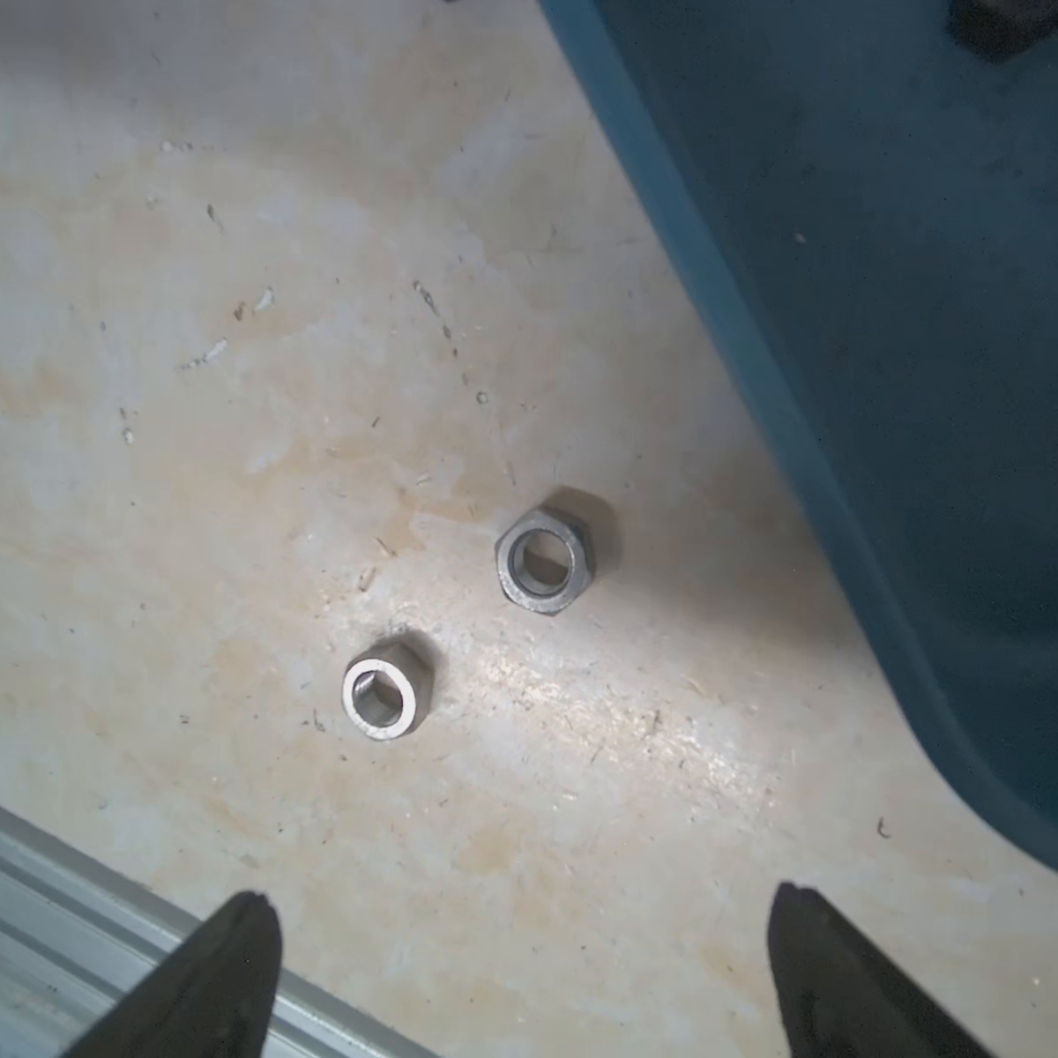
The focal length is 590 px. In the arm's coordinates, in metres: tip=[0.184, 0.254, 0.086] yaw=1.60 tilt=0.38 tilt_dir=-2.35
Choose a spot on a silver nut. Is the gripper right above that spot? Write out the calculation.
Silver nut: at (547, 563)
Going straight down, the gripper lands at: (601, 700)
Offset right in the image ≈ -0.015 m
Offset up in the image ≈ 0.037 m
Image right, in the arm's axes = (cos(yaw), sin(yaw)) = (cos(1.60), sin(1.60)) = (-0.029, 1.000)
Image up, in the arm's axes = (-sin(yaw), cos(yaw)) = (-1.000, -0.029)
Move = offset right × image right + offset up × image up = -0.015 × (-0.029, 1.000) + 0.037 × (-1.000, -0.029) = (-0.037, -0.016) m
Goal = tip + move = (0.184, 0.254) + (-0.037, -0.016) = (0.147, 0.238) m
Length of the move = √((-0.037)² + (-0.016)²) = 0.040 m
Lined up (within 0.02 m)? 0.040 ≥ 0.02, so no
